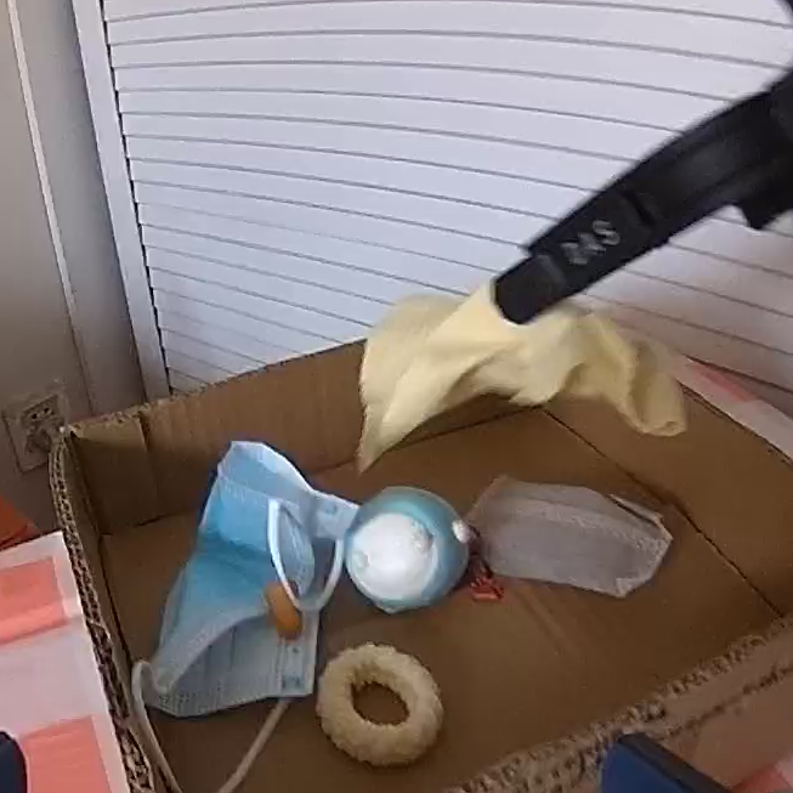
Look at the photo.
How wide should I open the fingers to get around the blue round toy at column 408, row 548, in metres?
0.045 m

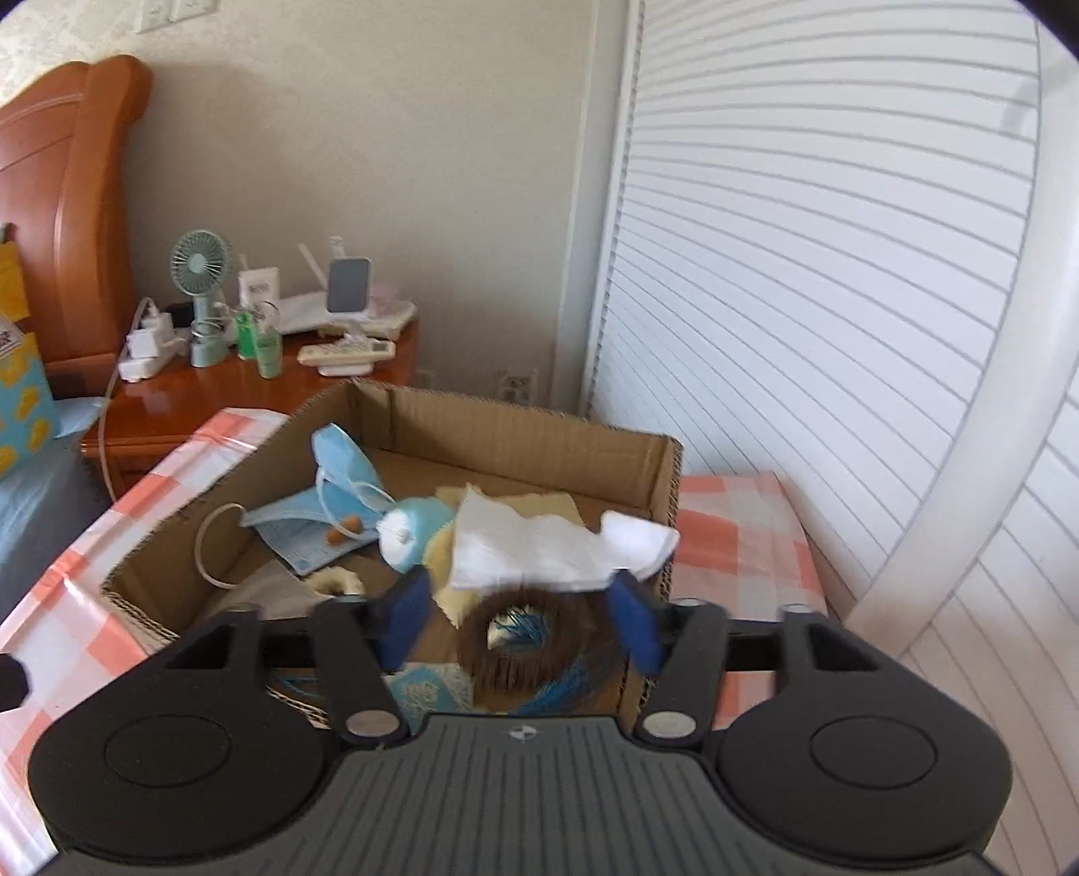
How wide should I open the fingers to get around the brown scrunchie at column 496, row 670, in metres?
0.062 m

